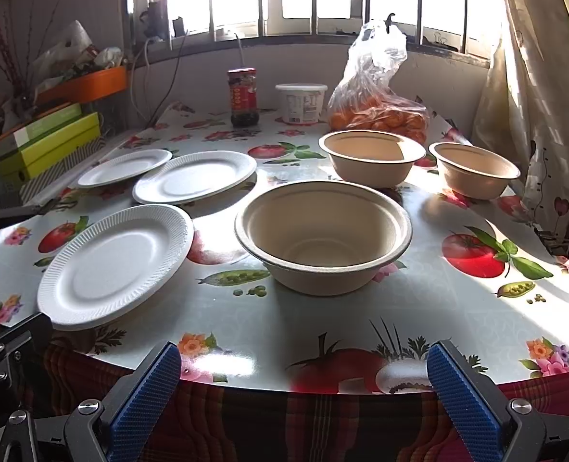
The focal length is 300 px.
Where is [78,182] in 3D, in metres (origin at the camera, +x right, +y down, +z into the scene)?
(-0.347, -0.090, 0.407)

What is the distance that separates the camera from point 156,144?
59.7 centimetres

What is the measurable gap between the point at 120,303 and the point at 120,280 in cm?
4.2

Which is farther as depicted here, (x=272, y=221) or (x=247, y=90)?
(x=247, y=90)

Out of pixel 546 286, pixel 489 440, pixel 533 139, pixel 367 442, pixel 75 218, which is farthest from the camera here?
pixel 533 139

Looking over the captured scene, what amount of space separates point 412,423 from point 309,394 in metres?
0.062

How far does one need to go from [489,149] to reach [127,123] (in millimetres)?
1099

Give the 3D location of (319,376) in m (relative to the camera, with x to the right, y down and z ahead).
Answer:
(0.019, 0.083, 0.154)

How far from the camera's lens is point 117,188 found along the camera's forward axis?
41.9 centimetres

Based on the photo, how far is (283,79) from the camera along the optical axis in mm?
735

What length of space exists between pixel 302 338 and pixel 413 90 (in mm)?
764

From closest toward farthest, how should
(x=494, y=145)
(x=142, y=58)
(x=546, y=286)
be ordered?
(x=546, y=286)
(x=494, y=145)
(x=142, y=58)

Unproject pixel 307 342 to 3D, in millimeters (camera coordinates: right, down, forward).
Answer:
(14, 71, 180)

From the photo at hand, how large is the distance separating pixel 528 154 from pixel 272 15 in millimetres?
774

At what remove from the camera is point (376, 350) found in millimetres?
169

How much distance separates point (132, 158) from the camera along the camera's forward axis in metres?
0.512

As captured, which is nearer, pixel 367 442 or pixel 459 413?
pixel 459 413

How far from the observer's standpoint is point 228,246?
272 mm

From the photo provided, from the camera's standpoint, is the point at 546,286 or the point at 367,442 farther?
the point at 546,286

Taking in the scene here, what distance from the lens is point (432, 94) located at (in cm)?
68.7

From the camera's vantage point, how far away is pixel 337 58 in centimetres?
68.5

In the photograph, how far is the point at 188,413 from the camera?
14.6 cm

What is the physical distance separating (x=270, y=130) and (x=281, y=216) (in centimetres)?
39.7
